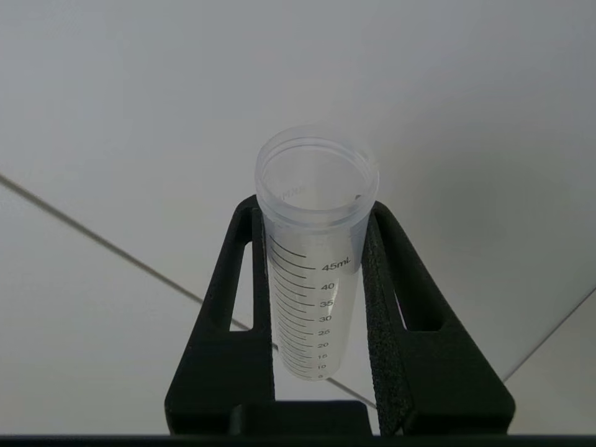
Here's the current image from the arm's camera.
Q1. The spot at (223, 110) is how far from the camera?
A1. approximately 0.255 meters

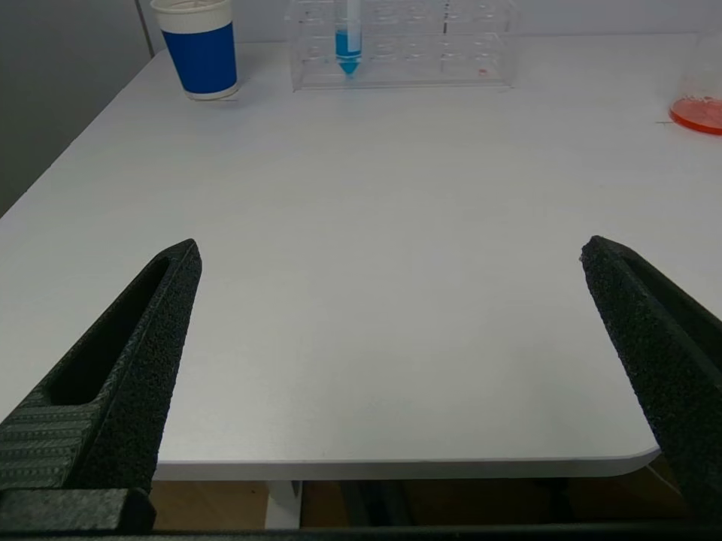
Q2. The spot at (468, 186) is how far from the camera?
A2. approximately 0.376 meters

